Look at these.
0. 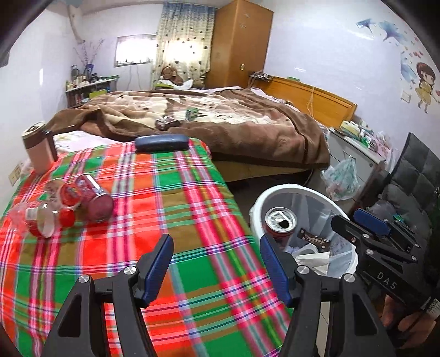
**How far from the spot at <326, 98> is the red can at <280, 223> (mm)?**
Around 1480 millimeters, point to point.

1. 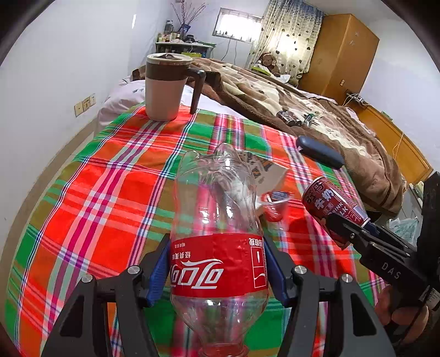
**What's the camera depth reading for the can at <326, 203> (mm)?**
About 161 millimeters from the camera.

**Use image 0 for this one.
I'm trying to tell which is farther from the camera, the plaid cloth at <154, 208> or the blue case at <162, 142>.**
The blue case is further.

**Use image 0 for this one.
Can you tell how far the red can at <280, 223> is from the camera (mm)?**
Maybe 236 millimeters.

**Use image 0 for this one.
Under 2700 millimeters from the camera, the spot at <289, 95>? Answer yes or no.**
Yes

